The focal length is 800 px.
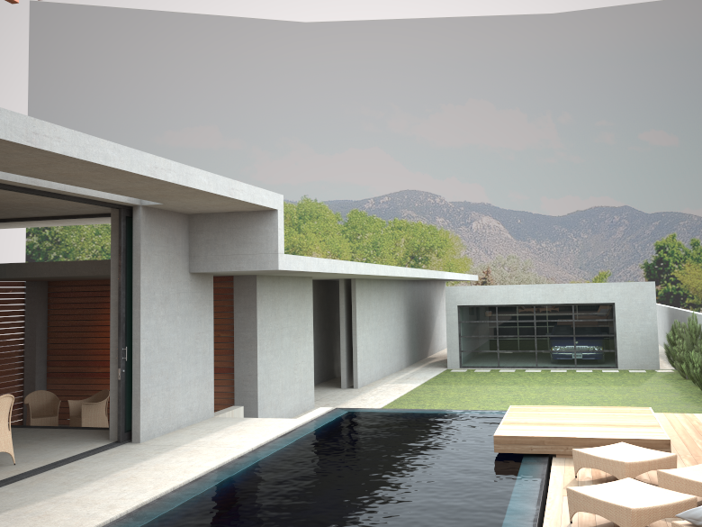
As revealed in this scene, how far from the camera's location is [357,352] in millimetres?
21896

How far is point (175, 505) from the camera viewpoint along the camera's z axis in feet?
25.7

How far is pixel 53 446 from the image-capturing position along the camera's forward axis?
1088 cm

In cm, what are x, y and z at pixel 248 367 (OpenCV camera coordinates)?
(-192, 194, 1516)

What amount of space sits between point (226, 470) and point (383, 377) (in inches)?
617

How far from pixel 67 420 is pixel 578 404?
1099 cm

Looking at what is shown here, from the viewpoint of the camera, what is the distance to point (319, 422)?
12.4 metres

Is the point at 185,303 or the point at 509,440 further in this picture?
the point at 185,303

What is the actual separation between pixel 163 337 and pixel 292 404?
18.5 feet

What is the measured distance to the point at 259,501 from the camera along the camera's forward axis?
7.89m

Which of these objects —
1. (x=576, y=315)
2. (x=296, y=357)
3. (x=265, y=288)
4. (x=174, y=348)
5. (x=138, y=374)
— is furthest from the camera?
(x=576, y=315)

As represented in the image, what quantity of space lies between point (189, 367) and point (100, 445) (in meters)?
2.03

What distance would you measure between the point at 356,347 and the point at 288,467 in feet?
41.0

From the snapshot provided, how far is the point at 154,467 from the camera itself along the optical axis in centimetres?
950

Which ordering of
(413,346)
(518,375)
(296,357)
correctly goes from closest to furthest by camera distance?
(296,357) < (518,375) < (413,346)

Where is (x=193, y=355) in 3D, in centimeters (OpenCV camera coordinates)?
(-247, 143, 1262)

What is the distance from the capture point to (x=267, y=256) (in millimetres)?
12184

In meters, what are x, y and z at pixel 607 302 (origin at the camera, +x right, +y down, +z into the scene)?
(8.35, 1.25, 25.79)

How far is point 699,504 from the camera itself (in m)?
7.30

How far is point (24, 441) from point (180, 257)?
335cm

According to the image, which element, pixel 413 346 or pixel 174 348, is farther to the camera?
pixel 413 346

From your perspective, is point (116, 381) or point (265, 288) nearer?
point (116, 381)

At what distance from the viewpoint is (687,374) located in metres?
20.8
